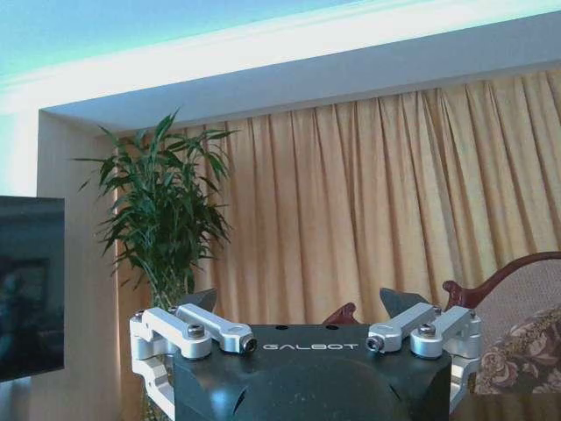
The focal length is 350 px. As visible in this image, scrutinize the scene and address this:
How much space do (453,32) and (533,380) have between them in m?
1.715

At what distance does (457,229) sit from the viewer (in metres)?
2.441

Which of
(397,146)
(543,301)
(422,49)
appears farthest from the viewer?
(397,146)

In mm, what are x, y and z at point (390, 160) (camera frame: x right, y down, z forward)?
(811, -405, 2569)

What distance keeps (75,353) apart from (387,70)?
108.51 inches

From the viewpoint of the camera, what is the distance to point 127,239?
203.3 cm

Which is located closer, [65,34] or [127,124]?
[65,34]

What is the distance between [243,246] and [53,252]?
1.228 m

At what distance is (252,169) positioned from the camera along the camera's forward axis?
107.86 inches

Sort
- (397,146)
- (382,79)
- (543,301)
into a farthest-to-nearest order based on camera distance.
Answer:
1. (397,146)
2. (382,79)
3. (543,301)

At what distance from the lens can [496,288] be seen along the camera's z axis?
1.843 m

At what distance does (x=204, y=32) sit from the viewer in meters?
2.006

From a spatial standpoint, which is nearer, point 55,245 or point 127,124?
point 55,245

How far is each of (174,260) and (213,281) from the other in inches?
27.44

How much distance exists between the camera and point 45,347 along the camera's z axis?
1.840 metres

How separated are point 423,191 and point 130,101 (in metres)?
2.107

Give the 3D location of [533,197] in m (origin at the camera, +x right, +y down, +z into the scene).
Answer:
(1.755, -0.122, 2.385)

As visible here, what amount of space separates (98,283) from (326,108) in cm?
220.3

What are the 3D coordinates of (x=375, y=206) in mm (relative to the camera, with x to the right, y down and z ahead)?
(693, -64, 2549)

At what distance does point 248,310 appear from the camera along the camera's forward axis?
8.486 ft

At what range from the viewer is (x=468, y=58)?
2092mm

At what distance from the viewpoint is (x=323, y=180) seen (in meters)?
2.643

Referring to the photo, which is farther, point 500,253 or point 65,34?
point 500,253
